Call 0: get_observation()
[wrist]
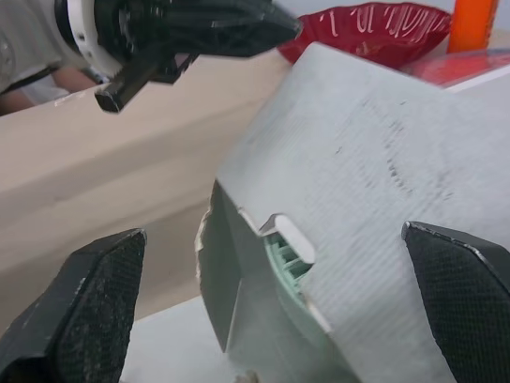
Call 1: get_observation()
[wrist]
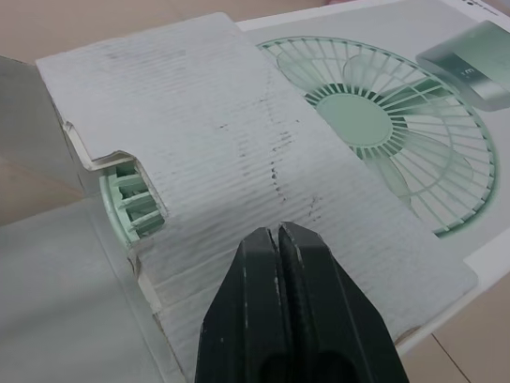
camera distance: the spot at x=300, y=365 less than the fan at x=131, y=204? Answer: yes
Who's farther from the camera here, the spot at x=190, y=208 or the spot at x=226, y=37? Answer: The spot at x=226, y=37 is more distant.
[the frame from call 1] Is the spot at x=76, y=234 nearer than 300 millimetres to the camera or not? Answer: yes
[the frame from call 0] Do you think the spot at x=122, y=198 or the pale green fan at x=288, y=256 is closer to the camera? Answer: That would be the pale green fan at x=288, y=256.
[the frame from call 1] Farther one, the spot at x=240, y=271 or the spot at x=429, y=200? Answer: I think the spot at x=429, y=200.
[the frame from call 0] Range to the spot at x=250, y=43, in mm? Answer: Its depth is about 191 millimetres.
